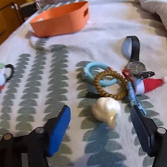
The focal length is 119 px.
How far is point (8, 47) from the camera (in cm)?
32.8
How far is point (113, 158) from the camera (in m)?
0.116
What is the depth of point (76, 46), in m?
0.260
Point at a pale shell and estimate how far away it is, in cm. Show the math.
Pixel: (107, 109)
Opposite edges: (100, 121), (116, 99)
Span in pixels = sqrt((116 - 100)^2 + (121 - 99)^2) = 27 px
Real span ≈ 3.1 cm
Distance = focal length * real span / span in pixels = 119 * 3.1 / 27 = 13.7 cm
